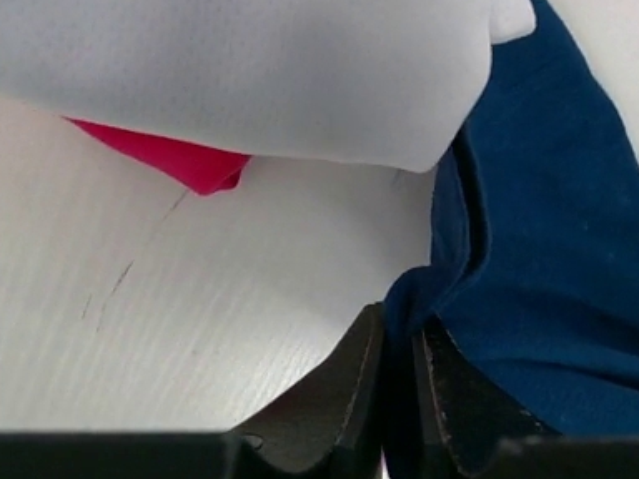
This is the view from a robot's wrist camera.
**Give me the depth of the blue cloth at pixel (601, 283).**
19.6 cm

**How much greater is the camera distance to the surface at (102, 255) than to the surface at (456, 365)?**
9.4 cm

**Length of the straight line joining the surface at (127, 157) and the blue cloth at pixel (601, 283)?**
14.6 cm

